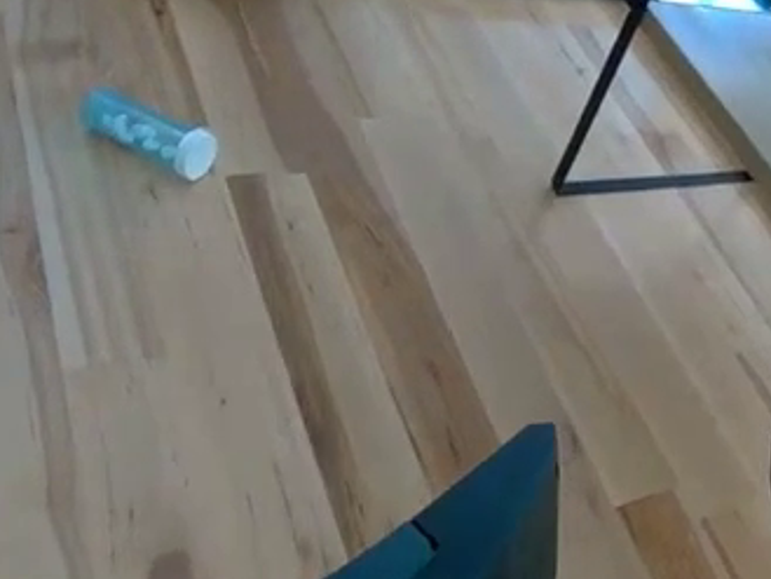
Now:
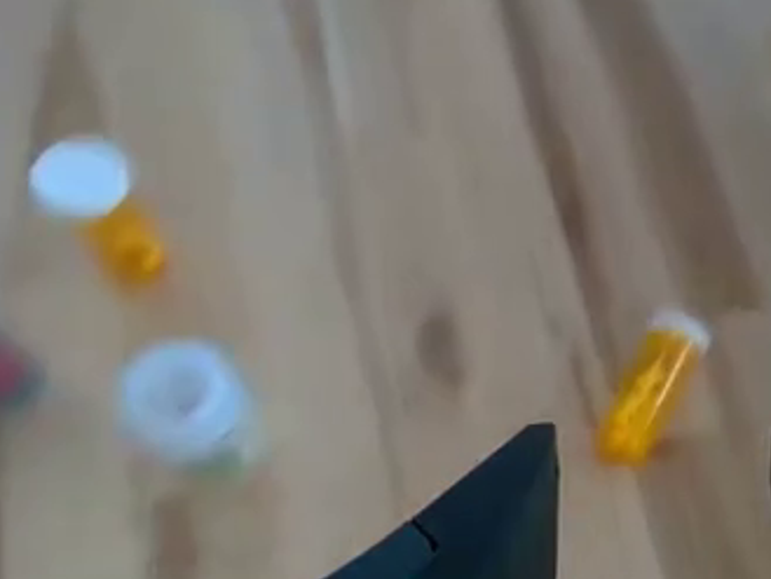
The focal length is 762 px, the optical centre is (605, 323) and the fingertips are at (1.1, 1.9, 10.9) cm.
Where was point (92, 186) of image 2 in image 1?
out of view
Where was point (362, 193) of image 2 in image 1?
[84, 427]
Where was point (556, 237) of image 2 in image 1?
[306, 451]
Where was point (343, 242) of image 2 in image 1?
[58, 483]
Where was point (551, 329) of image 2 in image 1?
[302, 550]
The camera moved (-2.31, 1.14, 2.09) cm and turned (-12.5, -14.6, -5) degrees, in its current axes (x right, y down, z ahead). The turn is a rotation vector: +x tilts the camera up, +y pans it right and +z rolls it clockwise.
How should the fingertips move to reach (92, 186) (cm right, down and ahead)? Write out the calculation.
Match in image 1: out of view, so can't triangulate
Estimated depth ≈ 24.5 cm
Right of the camera ≈ -16.7 cm
Down from the camera ≈ -4.5 cm
From the fingertips = (right, down, depth) − fingertips = (-16.7, -4.5, 24.5) − (1.1, 1.9, 10.9) = (-17.8, -6.4, 13.6) cm
Between the fingers? no
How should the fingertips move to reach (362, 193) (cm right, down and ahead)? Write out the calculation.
Match in image 1: (84, 427)
Lens distortion: small, but the parallax is too slight for a reliable depth
Estimated depth ≈ 33.3 cm
Right of the camera = (x − centre x) × depth ÷ focal length = (362 − 605) × 33.3 ÷ 762 = -10.6 cm
Down from the camera = (y − centre y) × depth ÷ focal length = (193 − 323) × 33.3 ÷ 762 = -5.7 cm
From the fingertips = (right, down, depth) − fingertips = (-10.6, -5.7, 33.3) − (1.1, 1.9, 10.9) = (-11.7, -7.6, 22.4) cm
Between the fingers? no
